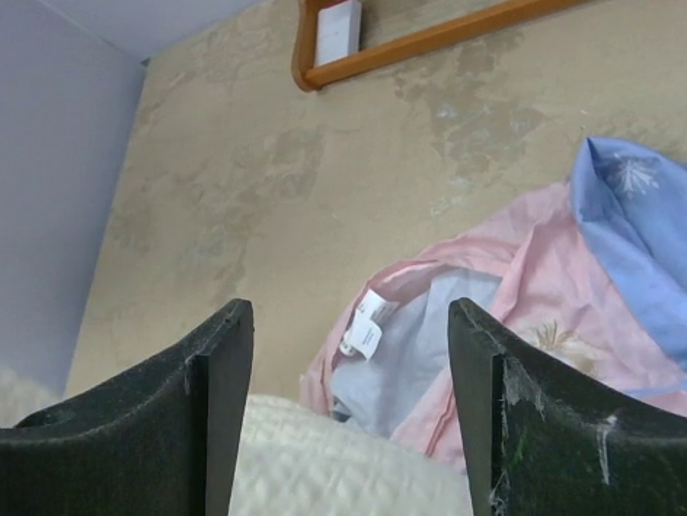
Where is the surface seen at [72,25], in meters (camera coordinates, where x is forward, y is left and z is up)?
(0.837, 0.400, 0.342)

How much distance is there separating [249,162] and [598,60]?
0.379m

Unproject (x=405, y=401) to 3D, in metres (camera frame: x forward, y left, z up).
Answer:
(0.402, -0.044, -0.101)

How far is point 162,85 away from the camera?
0.838 metres

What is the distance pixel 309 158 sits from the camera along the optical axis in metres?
0.591

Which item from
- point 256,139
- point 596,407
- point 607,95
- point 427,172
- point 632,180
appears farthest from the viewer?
point 256,139

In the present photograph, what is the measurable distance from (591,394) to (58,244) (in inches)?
32.86

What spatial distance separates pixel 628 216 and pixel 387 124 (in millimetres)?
247

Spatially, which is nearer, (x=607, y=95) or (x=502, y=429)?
(x=502, y=429)

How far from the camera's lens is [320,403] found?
0.441 metres

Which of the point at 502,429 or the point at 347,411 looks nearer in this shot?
the point at 502,429

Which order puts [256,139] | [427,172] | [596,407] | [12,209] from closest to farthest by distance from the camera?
[596,407] → [427,172] → [256,139] → [12,209]

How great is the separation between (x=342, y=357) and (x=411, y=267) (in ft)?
0.316

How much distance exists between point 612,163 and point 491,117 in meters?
0.127

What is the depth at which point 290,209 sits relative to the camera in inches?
23.06

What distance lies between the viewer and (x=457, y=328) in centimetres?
13.3

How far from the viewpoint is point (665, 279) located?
1.085 feet

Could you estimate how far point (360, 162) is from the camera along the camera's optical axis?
0.544 meters

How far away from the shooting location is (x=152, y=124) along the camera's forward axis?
821mm

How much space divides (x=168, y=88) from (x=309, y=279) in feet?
1.462

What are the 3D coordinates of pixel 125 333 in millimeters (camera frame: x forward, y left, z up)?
(704, 266, -92)

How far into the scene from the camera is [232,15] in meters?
0.774

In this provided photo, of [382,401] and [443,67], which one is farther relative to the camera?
[443,67]
